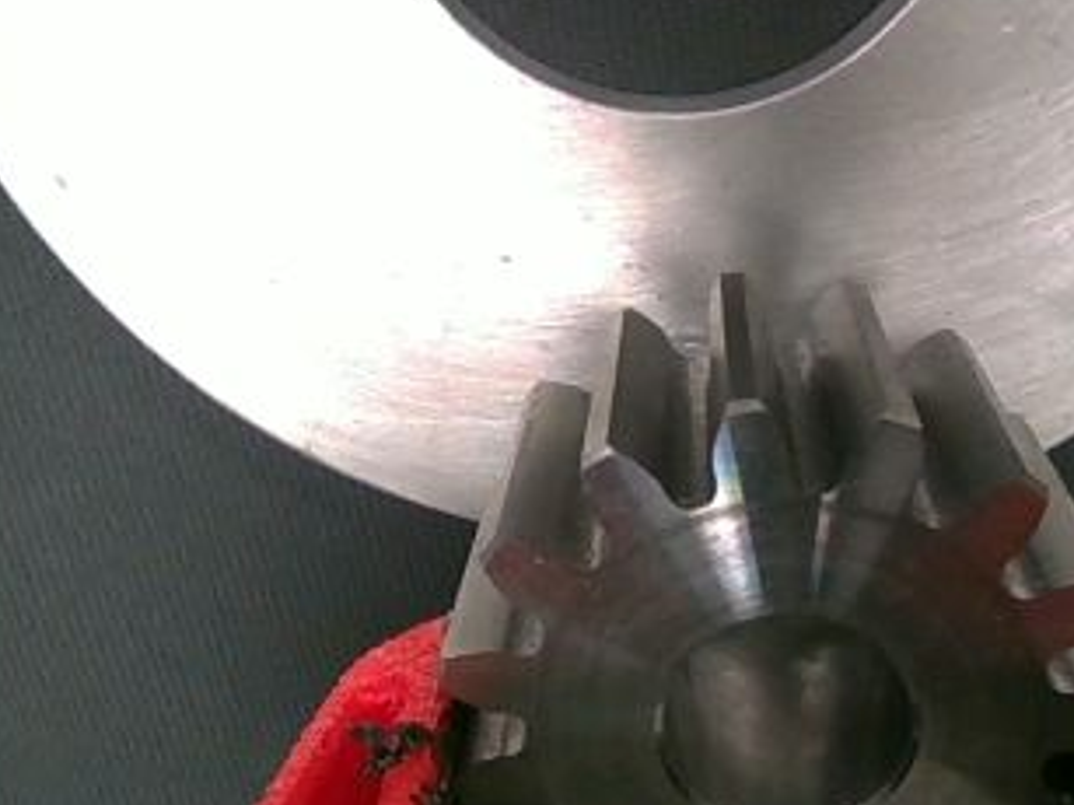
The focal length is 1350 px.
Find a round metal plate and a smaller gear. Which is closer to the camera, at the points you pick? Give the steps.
Round metal plate: at (365, 225), depth: about 12.1 cm
Smaller gear: at (785, 670), depth: about 8.1 cm
Compare the depths: 8.1 < 12.1
Answer: smaller gear
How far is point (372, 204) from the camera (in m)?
0.120
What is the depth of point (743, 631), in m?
0.081
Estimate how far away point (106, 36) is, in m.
0.115
